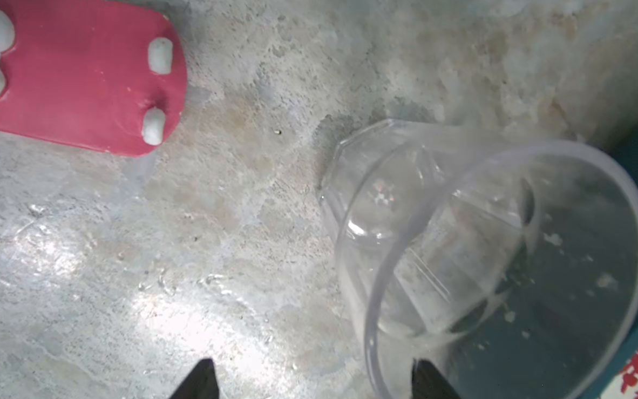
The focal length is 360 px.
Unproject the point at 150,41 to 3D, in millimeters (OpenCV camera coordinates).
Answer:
(-59, -52, 122)

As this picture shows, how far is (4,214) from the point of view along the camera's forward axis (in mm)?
143

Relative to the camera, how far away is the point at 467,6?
0.158 meters

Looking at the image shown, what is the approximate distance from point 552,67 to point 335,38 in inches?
4.44

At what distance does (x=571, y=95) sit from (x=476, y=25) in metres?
0.067

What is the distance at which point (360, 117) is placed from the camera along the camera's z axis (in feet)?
0.537

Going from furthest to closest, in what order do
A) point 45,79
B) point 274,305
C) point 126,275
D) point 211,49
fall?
point 274,305 → point 126,275 → point 211,49 → point 45,79

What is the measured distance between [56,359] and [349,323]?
0.454 feet

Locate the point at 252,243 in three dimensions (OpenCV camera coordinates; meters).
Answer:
(-0.031, 0.018, 0.172)

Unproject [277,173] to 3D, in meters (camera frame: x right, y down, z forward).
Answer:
(-0.019, -0.011, 0.163)

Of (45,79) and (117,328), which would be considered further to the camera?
(117,328)

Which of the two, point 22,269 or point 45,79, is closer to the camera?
point 45,79

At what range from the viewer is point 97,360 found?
17.3cm

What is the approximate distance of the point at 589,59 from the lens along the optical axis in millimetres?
181

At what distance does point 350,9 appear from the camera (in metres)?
0.147

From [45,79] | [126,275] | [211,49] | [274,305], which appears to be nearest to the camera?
[45,79]

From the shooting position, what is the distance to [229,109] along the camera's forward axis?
0.149 metres

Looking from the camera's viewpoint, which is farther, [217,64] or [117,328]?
[117,328]

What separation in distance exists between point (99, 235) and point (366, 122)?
0.409ft

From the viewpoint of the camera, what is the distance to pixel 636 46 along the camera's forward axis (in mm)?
185

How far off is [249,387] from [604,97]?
0.235 m

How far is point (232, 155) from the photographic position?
15.6 centimetres

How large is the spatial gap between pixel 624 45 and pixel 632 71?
0.015 m
